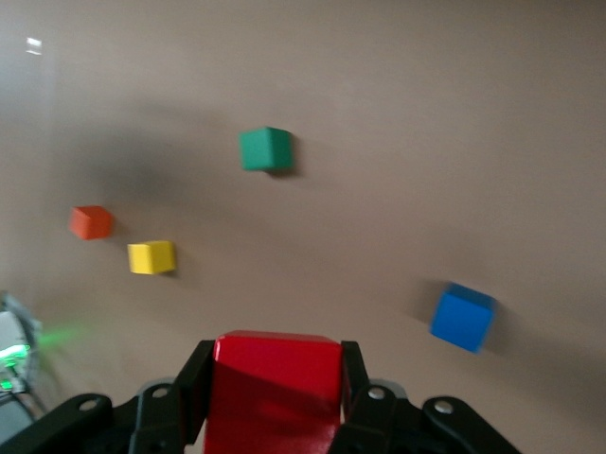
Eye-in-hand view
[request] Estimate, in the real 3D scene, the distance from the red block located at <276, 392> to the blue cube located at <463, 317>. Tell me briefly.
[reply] Estimated: 0.281m.
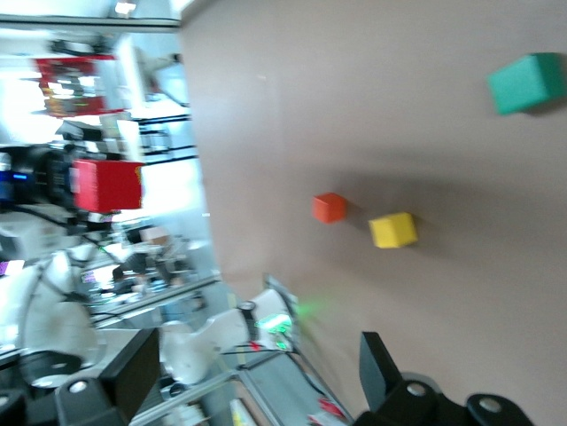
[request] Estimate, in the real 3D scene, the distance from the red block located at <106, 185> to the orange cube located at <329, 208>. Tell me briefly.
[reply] Estimated: 0.465m.
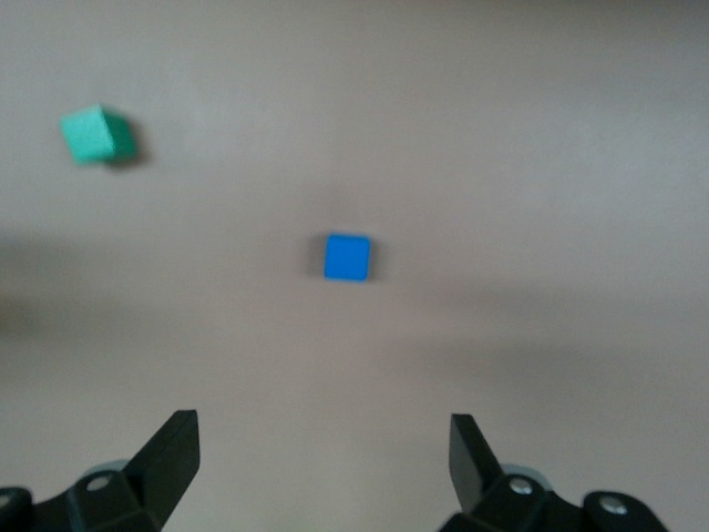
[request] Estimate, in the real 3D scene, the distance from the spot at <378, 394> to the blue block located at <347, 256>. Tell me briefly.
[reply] Estimated: 0.207m.
